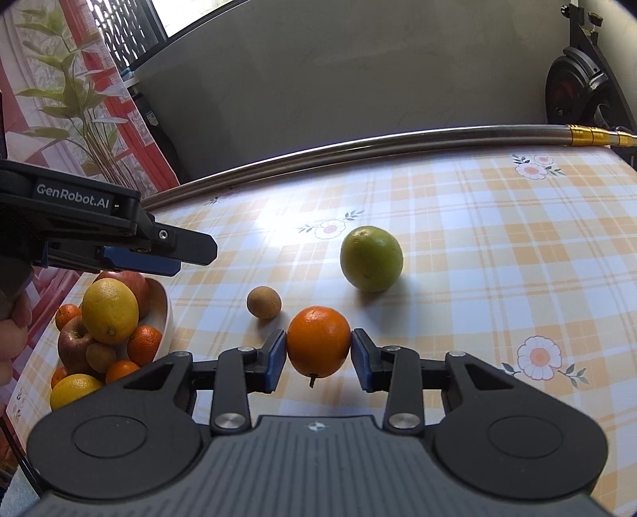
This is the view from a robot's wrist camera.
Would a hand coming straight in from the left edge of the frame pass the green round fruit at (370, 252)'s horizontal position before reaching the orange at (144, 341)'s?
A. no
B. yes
A
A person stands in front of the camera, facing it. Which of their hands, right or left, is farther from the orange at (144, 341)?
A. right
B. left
B
